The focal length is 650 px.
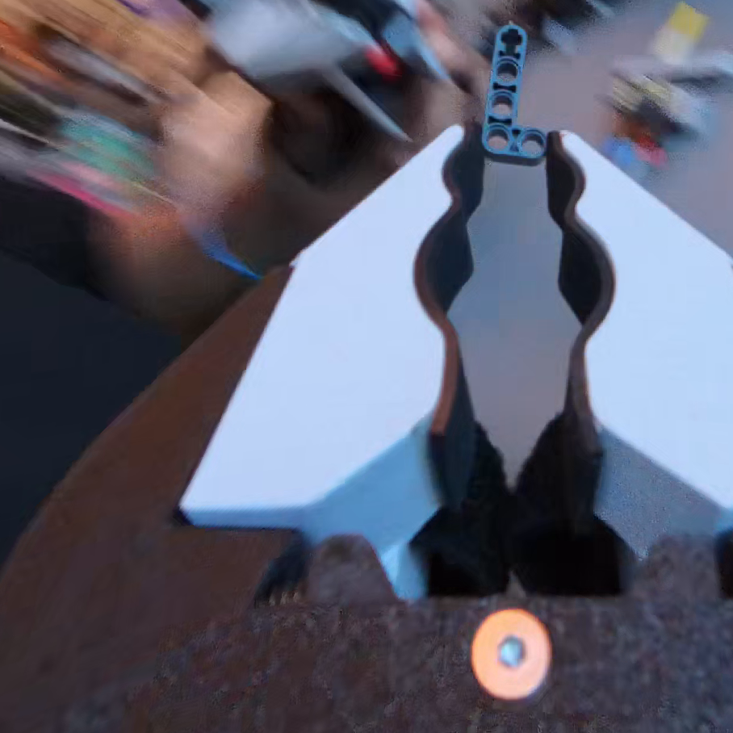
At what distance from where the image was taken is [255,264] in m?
0.359

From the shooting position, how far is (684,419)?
0.228 feet

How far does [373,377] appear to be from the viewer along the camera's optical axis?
0.270ft

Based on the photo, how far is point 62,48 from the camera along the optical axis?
4.357 meters

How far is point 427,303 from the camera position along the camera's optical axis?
90mm

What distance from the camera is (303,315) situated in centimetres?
9.2

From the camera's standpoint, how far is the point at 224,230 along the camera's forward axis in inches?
13.81

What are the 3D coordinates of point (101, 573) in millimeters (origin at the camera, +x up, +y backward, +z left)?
(-17, -72, 22)

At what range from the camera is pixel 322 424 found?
79 mm

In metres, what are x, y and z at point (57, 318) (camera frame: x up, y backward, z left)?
(0.026, -0.310, 0.122)

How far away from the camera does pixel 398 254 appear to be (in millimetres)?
98
